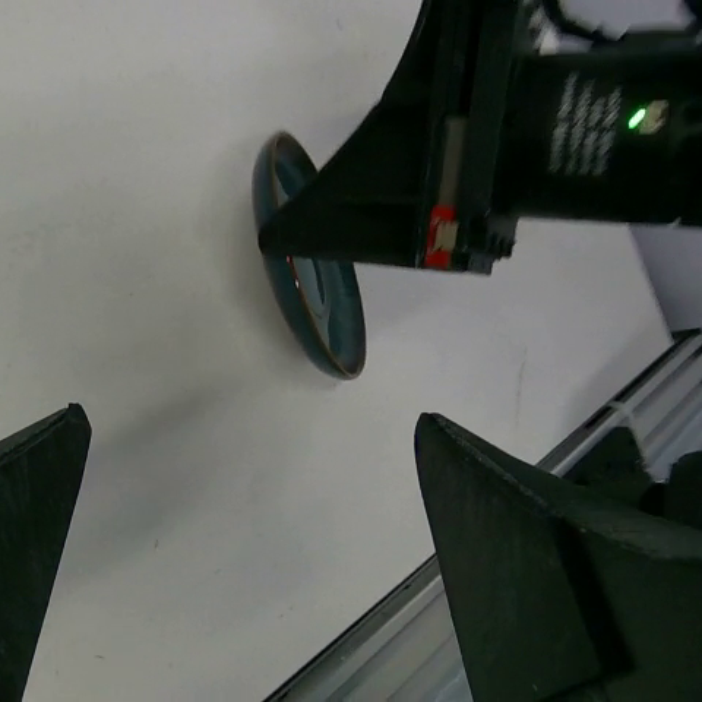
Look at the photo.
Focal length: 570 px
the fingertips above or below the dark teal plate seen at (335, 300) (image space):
below
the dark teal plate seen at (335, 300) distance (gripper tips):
21.9 centimeters
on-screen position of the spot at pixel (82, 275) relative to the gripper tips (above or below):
above
